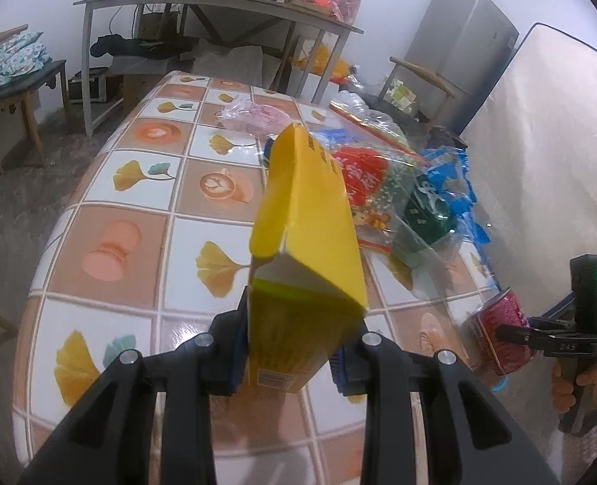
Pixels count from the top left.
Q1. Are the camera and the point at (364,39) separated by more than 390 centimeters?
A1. No

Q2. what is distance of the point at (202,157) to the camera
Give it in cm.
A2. 27.8

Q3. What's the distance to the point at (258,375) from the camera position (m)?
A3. 0.103

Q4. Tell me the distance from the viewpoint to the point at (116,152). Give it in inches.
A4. 9.0

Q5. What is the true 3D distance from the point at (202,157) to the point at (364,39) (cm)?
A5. 223.8

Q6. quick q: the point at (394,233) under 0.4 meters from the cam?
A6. Yes

